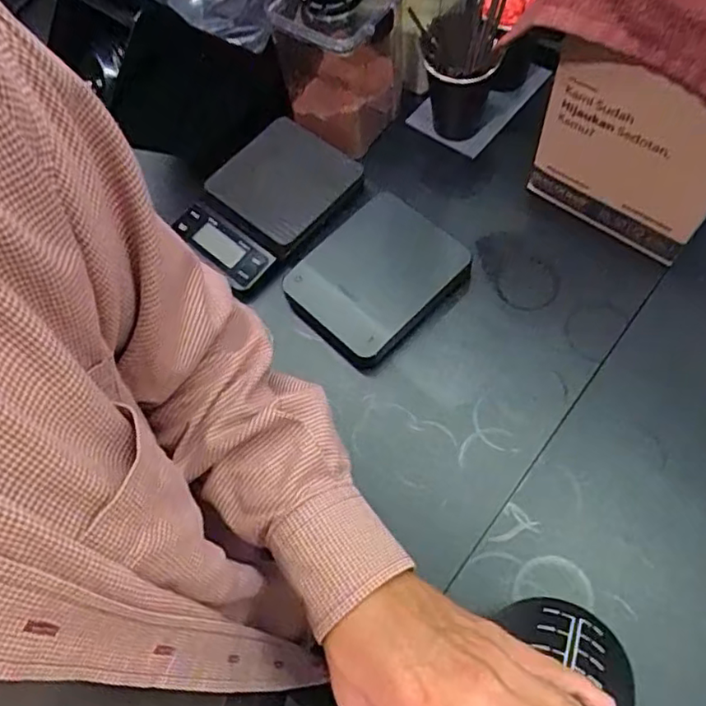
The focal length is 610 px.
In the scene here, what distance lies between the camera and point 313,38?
1.788ft

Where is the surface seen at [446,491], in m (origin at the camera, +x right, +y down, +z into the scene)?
(0.083, 0.123, 0.542)

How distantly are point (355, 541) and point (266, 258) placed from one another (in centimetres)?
36.7

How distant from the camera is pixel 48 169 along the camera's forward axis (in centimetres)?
21.2

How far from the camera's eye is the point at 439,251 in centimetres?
61.2

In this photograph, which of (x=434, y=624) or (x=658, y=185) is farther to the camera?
(x=658, y=185)

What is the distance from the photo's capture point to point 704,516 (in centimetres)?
50.5

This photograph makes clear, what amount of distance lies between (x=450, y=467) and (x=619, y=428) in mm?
152

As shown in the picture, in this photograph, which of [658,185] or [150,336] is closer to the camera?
[150,336]

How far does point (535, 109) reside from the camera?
72.5 centimetres

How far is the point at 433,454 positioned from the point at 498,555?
0.102 metres

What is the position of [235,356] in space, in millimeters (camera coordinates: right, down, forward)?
(-74, 2, 385)

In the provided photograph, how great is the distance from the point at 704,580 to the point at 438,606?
0.967 feet

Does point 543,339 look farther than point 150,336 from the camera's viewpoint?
Yes

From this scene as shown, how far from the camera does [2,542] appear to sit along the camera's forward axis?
187 mm

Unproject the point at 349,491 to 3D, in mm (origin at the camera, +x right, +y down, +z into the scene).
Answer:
(-2, 82, 360)

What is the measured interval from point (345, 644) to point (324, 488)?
0.270ft

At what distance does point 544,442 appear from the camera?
54.4 cm

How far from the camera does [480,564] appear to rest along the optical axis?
511 millimetres

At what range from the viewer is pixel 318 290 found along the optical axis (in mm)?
609

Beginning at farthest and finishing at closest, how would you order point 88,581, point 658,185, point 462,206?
point 462,206, point 658,185, point 88,581

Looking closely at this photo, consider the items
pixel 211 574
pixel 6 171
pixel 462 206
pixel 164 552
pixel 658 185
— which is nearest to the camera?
pixel 6 171
